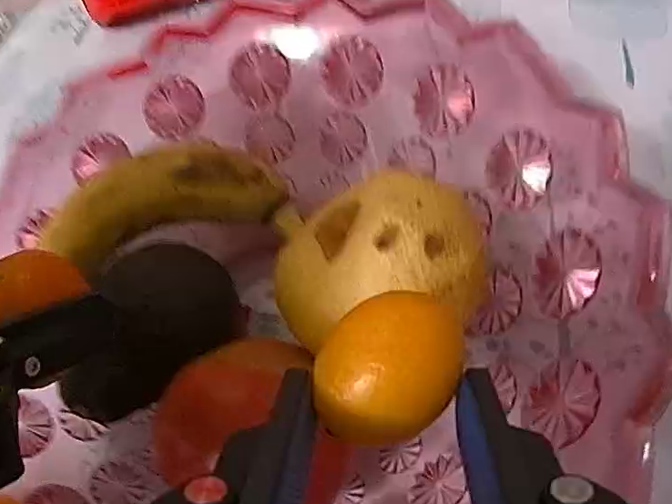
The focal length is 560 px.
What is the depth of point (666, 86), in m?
0.253
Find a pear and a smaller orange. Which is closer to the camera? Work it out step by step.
Pear: pixel (383, 250), depth ~ 16.0 cm
Smaller orange: pixel (388, 368), depth ~ 11.0 cm
Comparison: 11.0 < 16.0
Closer: smaller orange
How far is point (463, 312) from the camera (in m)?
0.166
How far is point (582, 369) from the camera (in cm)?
15.6
